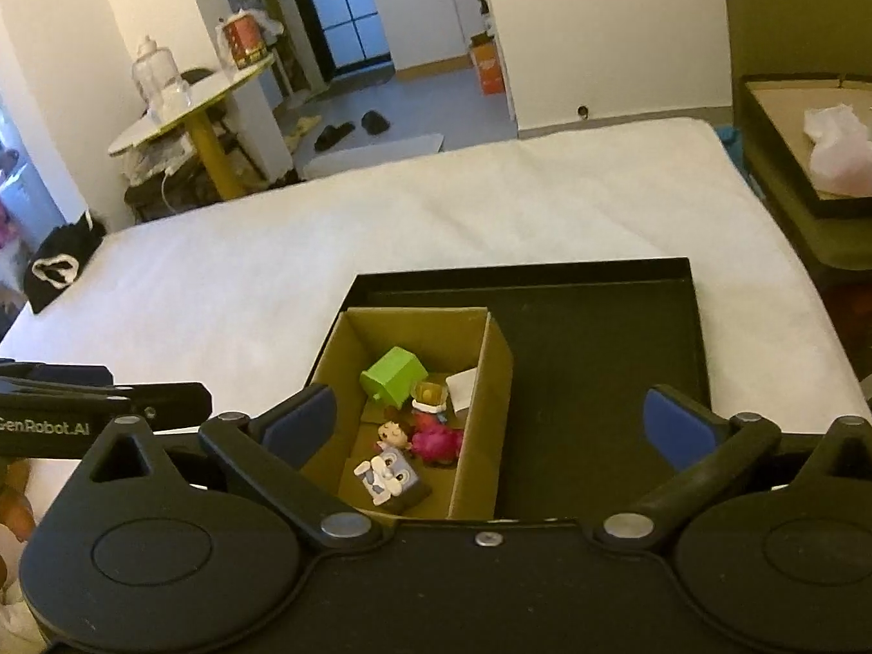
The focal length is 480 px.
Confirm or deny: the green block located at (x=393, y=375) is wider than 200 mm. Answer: No.
